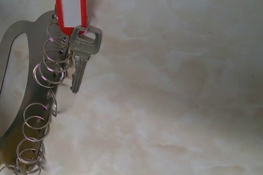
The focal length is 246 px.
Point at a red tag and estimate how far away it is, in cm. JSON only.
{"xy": [69, 0], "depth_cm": 17.6}
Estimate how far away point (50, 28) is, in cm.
21.2
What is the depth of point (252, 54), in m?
0.150
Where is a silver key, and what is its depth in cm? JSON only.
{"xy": [81, 51], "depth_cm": 19.6}
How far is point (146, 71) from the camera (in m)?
0.178
